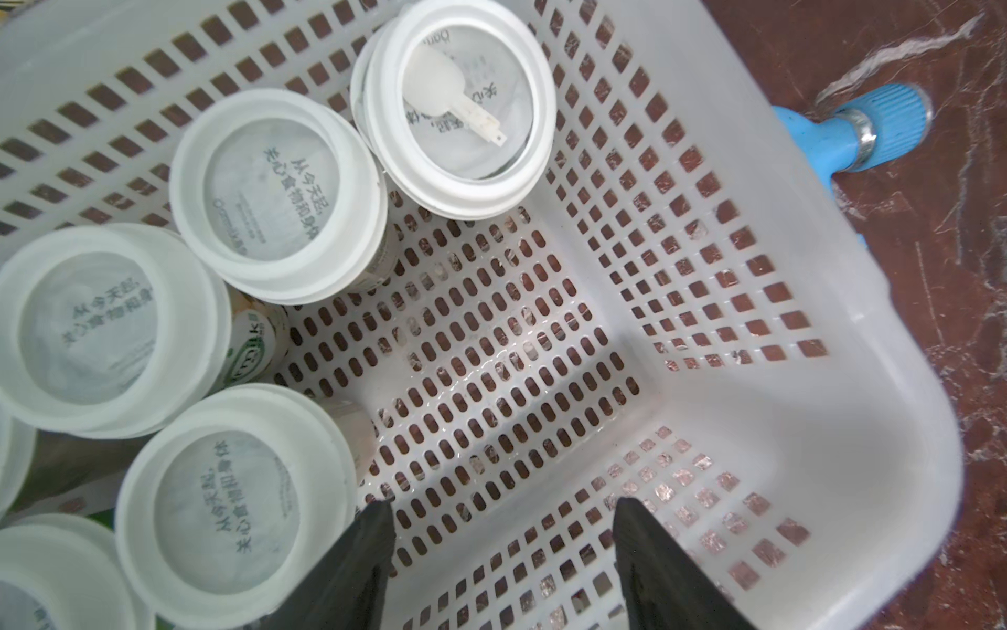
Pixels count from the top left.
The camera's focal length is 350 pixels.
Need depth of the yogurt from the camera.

about 13.1 cm

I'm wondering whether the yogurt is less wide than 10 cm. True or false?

true

